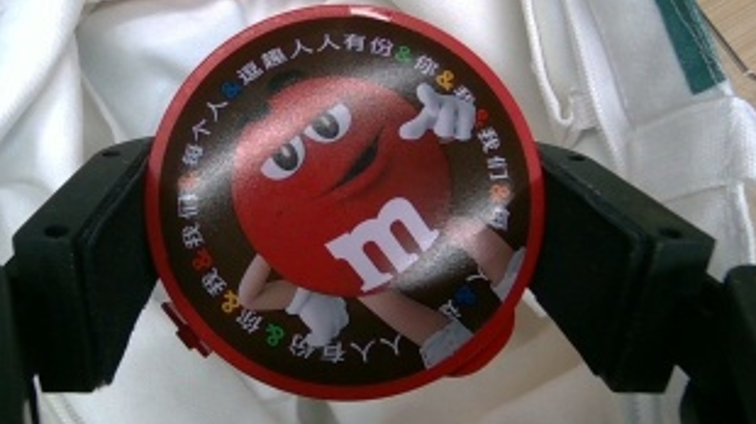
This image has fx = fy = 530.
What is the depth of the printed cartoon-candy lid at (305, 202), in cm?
7.6
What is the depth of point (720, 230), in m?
0.121
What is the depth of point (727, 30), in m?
0.234
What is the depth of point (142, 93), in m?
0.233
